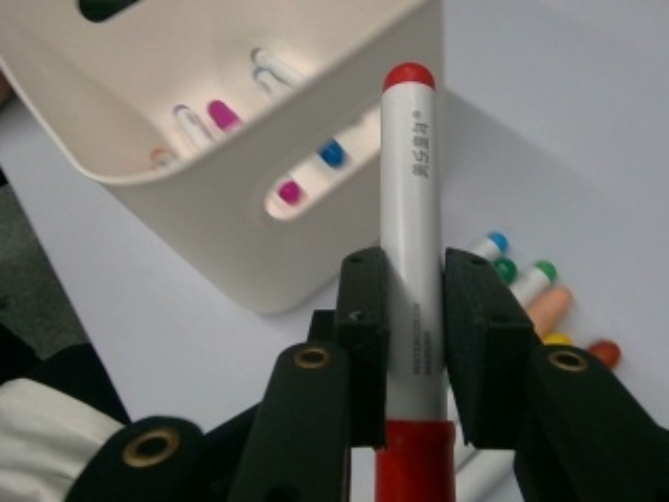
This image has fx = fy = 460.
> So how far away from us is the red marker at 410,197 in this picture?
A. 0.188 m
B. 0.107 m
B
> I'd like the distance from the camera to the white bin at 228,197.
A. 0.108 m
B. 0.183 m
B
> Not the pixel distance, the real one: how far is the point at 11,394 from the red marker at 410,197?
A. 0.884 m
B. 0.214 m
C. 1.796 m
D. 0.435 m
D
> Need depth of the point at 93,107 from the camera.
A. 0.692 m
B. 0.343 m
B
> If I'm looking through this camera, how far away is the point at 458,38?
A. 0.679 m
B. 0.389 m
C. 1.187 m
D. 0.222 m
B
